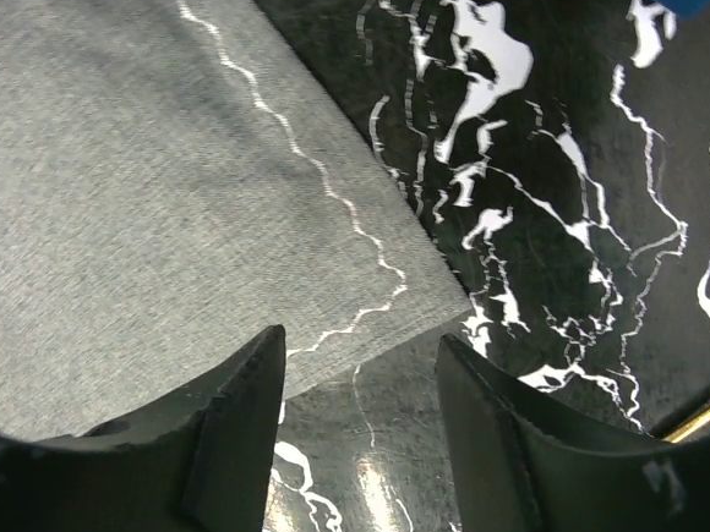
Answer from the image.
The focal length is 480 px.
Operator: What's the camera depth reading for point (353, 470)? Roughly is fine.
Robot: About 26 cm
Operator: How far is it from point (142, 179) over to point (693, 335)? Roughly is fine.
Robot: About 25 cm
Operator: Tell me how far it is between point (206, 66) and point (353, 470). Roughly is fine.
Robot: About 21 cm
